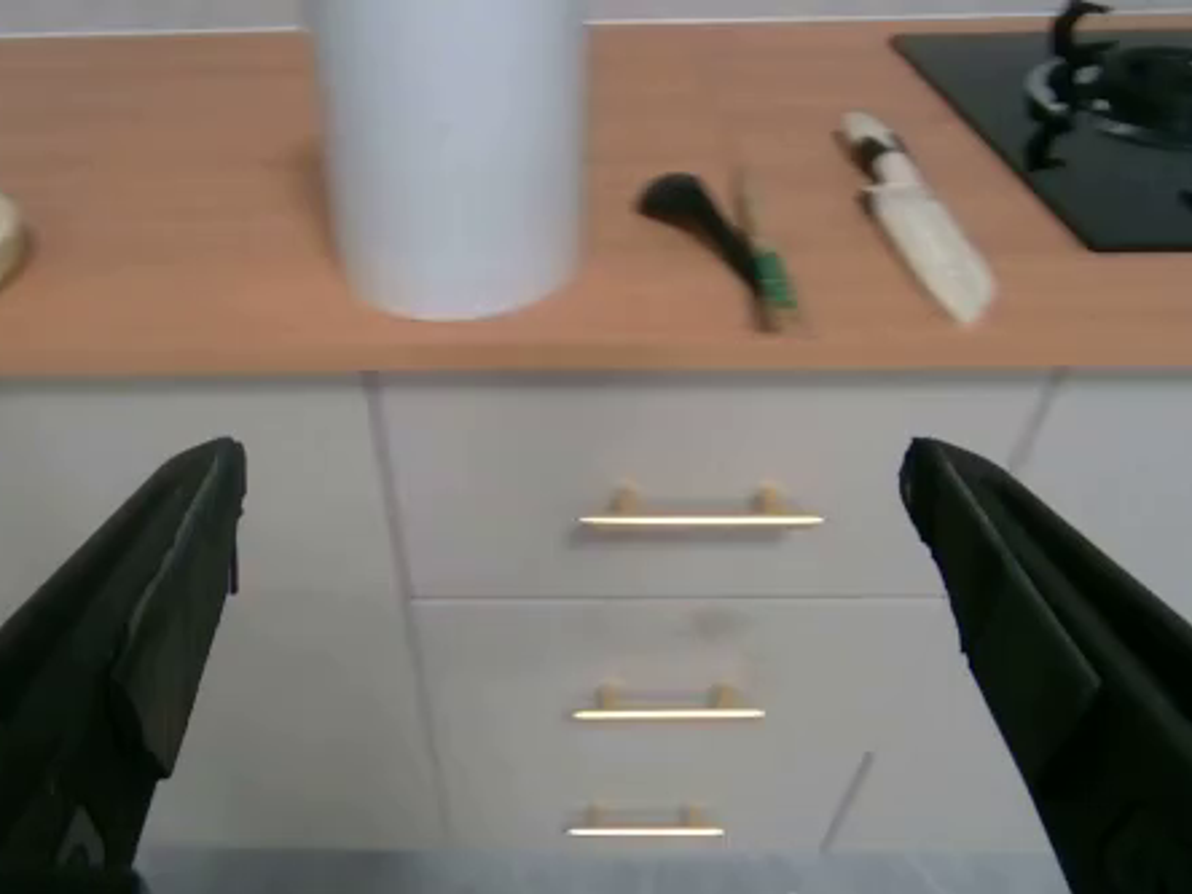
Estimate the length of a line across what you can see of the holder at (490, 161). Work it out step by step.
Real span ≈ 12.8 cm
Edge pixels: (326, 161), (583, 161)
Span in the image = 583 - 326 = 257 px
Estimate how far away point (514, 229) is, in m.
0.434
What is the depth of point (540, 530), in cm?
55.1
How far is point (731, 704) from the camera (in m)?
0.682
